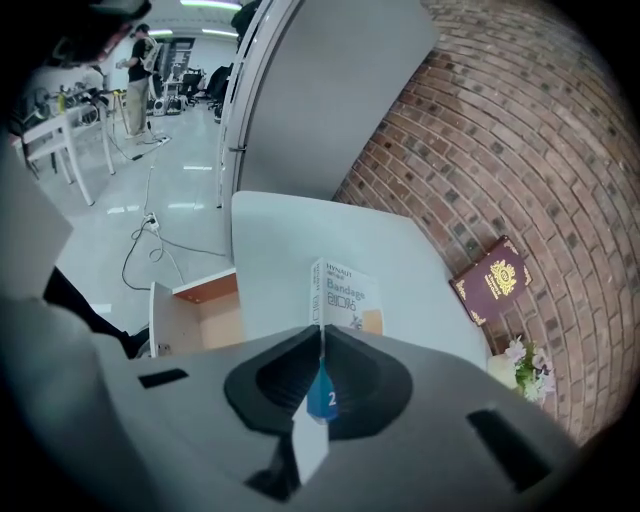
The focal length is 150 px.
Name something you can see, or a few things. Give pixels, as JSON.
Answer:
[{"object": "white bandage box", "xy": [345, 295]}]

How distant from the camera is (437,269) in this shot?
0.380 metres

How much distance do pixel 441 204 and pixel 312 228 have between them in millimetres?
505

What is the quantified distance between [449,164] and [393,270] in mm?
478

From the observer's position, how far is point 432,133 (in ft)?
1.349

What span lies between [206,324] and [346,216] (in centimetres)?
43.8

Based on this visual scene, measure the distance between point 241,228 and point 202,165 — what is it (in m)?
1.843

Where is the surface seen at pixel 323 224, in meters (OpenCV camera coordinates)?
(0.003, -0.044, 0.260)

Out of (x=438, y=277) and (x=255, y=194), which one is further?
(x=438, y=277)

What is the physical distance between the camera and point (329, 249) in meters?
0.231

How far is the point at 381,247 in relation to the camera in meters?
0.304

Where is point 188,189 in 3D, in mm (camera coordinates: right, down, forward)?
(-1171, -531, 1011)

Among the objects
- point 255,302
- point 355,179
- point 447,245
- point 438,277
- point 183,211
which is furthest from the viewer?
point 183,211

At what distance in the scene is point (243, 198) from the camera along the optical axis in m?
0.208

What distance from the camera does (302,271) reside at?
0.613ft

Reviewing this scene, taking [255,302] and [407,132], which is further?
[407,132]

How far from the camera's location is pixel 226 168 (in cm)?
44.2

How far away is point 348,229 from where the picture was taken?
0.286m
